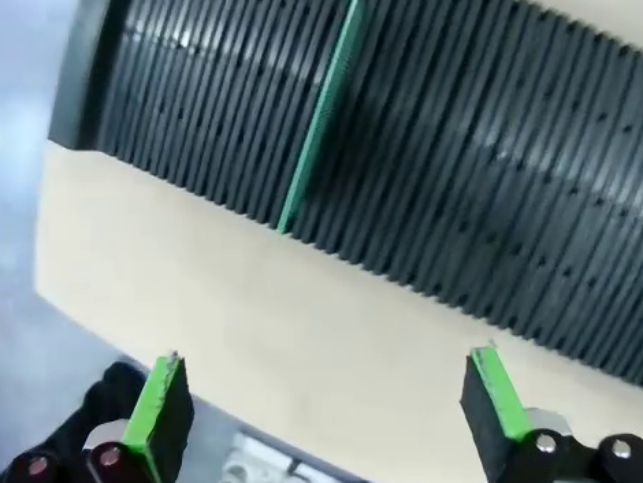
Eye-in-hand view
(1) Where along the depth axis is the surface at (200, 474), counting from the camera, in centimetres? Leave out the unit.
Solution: 167
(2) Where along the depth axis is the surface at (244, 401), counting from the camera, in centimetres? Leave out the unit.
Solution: 37
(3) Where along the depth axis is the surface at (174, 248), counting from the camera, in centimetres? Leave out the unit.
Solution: 36
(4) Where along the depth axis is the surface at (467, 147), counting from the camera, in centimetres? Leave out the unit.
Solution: 26
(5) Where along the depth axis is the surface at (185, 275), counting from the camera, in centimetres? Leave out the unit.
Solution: 36
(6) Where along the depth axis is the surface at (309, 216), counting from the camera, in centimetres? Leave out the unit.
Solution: 30
